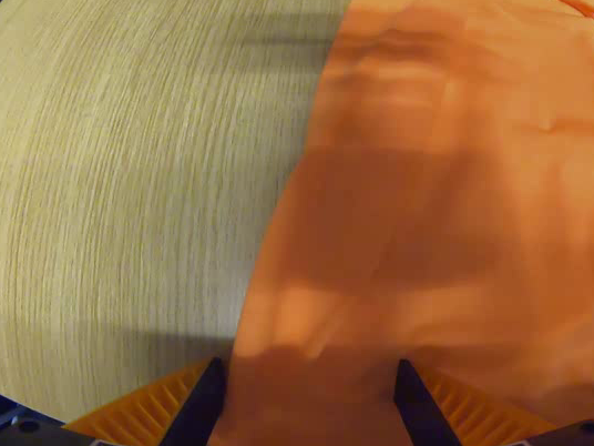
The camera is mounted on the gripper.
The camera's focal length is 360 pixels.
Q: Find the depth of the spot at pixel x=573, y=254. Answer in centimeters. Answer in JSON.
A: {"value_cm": 14.2}
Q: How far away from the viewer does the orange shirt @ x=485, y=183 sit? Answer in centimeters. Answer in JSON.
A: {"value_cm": 15.0}
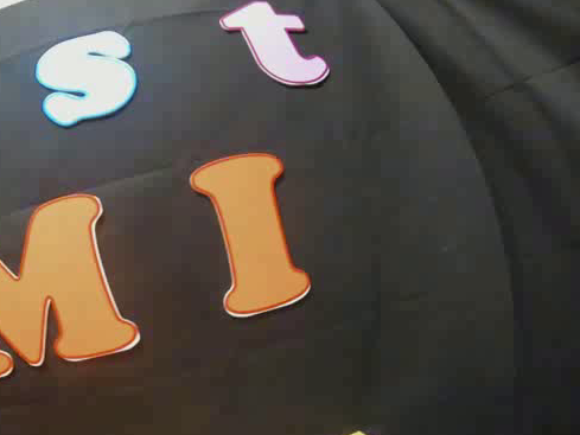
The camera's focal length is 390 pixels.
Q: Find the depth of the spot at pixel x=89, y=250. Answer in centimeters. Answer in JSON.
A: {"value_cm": 55.3}
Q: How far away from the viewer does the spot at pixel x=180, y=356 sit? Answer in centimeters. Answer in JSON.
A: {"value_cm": 58.5}
